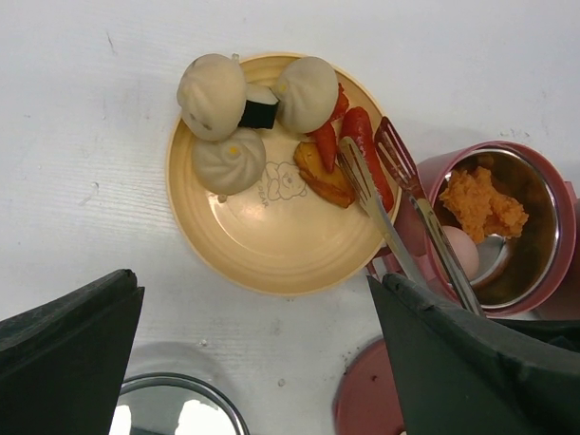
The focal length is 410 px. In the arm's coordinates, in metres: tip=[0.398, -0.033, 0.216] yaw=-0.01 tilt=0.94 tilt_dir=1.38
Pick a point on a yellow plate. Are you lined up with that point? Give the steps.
Yellow plate: at (281, 241)
Going straight down, the gripper lands at: (214, 261)
Error right in the image: about 0.060 m
Error up in the image: about 0.017 m
Image right, in the arm's axes = (cos(yaw), sin(yaw)) = (cos(-0.01), sin(-0.01)) = (1.000, -0.010)
Image up, in the arm's axes = (-sin(yaw), cos(yaw)) = (0.010, 1.000)
Move = error right * image right + error up * image up = 0.060 * (1.000, -0.010) + 0.017 * (0.010, 1.000) = (0.060, 0.016) m
Target = tip + move = (0.398, -0.033) + (0.060, 0.016) = (0.458, -0.017) m
Length of the move = sqrt(0.060^2 + 0.016^2) = 0.062 m
Lined up (within 0.02 m)? 0.062 >= 0.02, so no
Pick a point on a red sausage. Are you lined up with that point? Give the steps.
Red sausage: at (356, 125)
Going straight down, the gripper lands at: (214, 261)
Error right in the image: about 0.110 m
Error up in the image: about 0.109 m
Image right, in the arm's axes = (cos(yaw), sin(yaw)) = (cos(-0.01), sin(-0.01)) = (1.000, -0.010)
Image up, in the arm's axes = (-sin(yaw), cos(yaw)) = (0.010, 1.000)
Move = error right * image right + error up * image up = 0.110 * (1.000, -0.010) + 0.109 * (0.010, 1.000) = (0.111, 0.108) m
Target = tip + move = (0.398, -0.033) + (0.111, 0.108) = (0.509, 0.075) m
Length of the move = sqrt(0.111^2 + 0.108^2) = 0.155 m
Lined up (within 0.02 m)? 0.155 >= 0.02, so no
